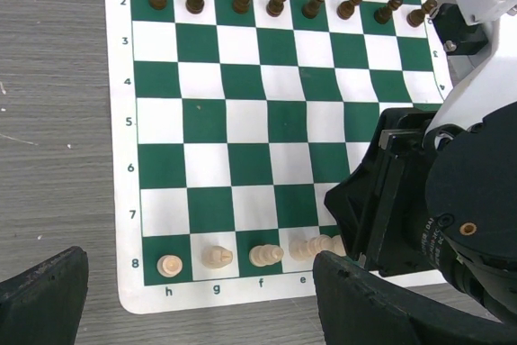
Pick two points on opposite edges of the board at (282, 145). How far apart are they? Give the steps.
Actual size ≈ 25.1 cm
Edge pixels: (277, 17), (289, 297)
Size in the image = √((289 - 277)² + (297 - 17)²) = 280 px
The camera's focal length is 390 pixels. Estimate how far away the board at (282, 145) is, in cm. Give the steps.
Depth = focal length × actual size / size in the image = 390 × 25.1 / 280 = 35.0 cm
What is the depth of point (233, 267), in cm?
30.7
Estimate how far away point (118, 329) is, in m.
0.282
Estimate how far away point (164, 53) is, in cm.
32.6
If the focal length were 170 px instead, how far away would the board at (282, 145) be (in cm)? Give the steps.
Depth = focal length × actual size / size in the image = 170 × 25.1 / 280 = 15.2 cm
